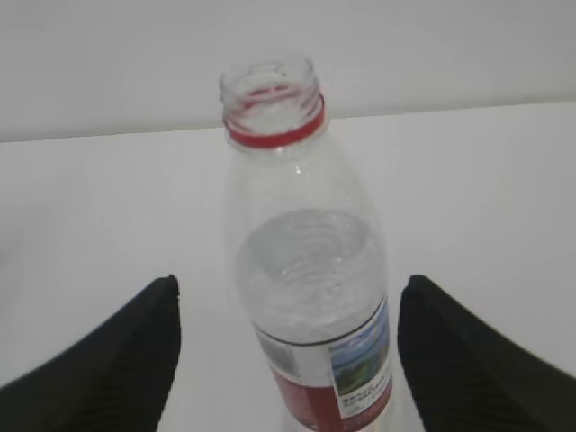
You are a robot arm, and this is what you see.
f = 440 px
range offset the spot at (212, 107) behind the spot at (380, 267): 19 centimeters
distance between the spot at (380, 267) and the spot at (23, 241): 34 centimeters
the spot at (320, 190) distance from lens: 42 centimeters
